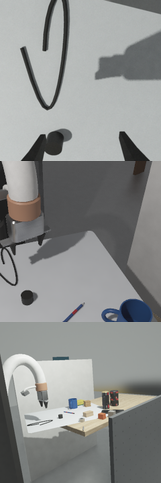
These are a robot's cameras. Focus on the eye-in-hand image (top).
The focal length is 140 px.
Q1. Distance of the spot at (53,141) relative to the spot at (123,120) (millimeters)? Reply in plain English.
A1. Straight-line distance, the spot at (123,120) to the spot at (53,141): 119 mm.

Q2. Distance of the spot at (140,118) relative to the cylinder at (54,143) (millimeters)? Reply in plain English.
A2. Straight-line distance, the cylinder at (54,143) to the spot at (140,118): 145 mm.

Q3. Distance of the spot at (51,131) relative to the spot at (107,68) (millimeters)? Reply in plain English.
A3. Straight-line distance, the spot at (107,68) to the spot at (51,131): 147 mm.

Q4. Distance of the spot at (136,84) relative to the spot at (113,102) (millimeters)? Reply in plain English.
A4. Straight-line distance, the spot at (113,102) to the spot at (136,84): 43 mm.

Q5. Is the cylinder at (54,143) in excess of 300 mm from the lens?
A5. No

Q6. Camera-to-spot at (123,120) range (millimeters)? Use a full sentence.
A6. Looking through the camera, the spot at (123,120) is about 230 mm away.

Q7. I want to know how far the spot at (51,131) is from the camera. (in millimeters) Use a full sentence.
A7. The depth of the spot at (51,131) is 241 mm.

